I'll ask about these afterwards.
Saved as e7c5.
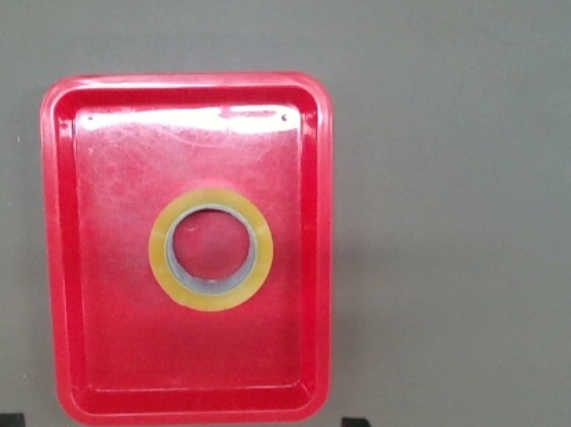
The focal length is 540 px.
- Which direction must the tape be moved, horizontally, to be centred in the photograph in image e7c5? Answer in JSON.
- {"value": "right"}
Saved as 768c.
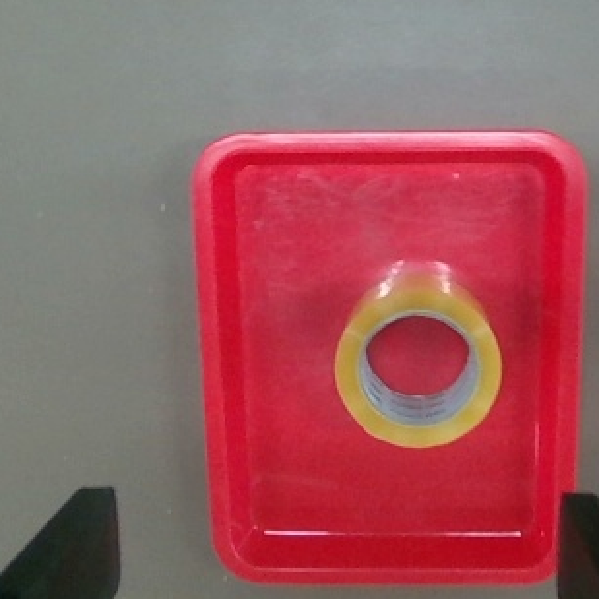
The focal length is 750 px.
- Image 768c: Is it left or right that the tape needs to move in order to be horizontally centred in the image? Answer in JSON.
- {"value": "left"}
